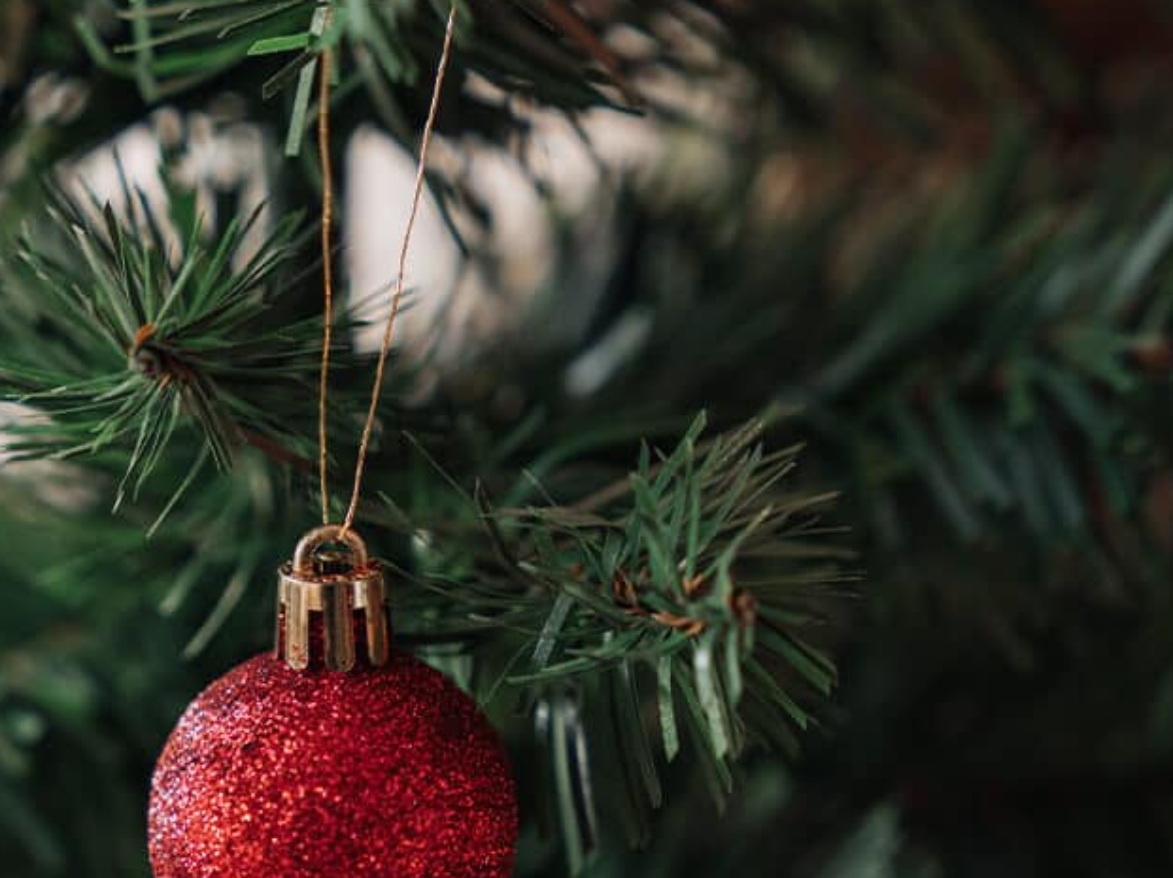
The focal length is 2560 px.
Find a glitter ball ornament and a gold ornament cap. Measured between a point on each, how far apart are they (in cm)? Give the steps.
Glitter ball ornament: at (331, 805), depth ≈ 29.7 cm
Gold ornament cap: at (331, 603), depth ≈ 29.8 cm
Gap in the image plane ≈ 2.3 cm
Depth gap = 29.8 - 29.7 = 0.1 cm
Total distance = √(gap in the image plane² + depth gap²) = √(2.3² + 0.1²) = 2.3 cm
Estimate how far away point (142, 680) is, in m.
0.372
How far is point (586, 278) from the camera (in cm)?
41.9
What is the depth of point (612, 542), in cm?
27.9
